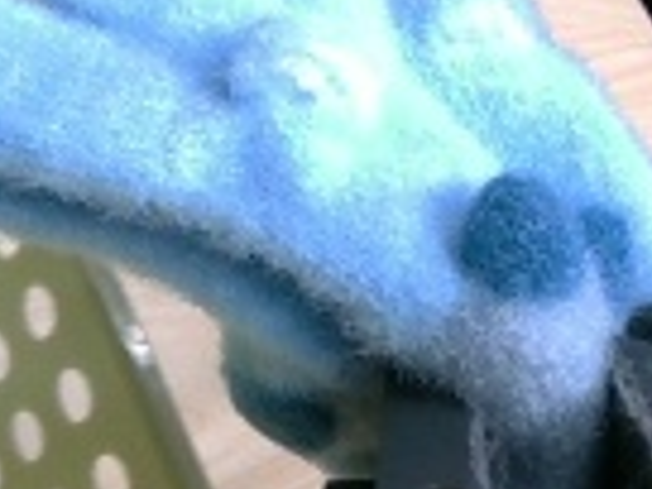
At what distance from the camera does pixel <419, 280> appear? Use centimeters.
8.5
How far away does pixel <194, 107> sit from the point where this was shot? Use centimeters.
8.8
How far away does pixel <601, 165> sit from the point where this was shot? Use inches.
4.1
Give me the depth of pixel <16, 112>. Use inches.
3.4
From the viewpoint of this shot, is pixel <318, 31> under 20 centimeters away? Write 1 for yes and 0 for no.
1
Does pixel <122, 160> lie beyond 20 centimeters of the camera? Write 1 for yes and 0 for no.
0
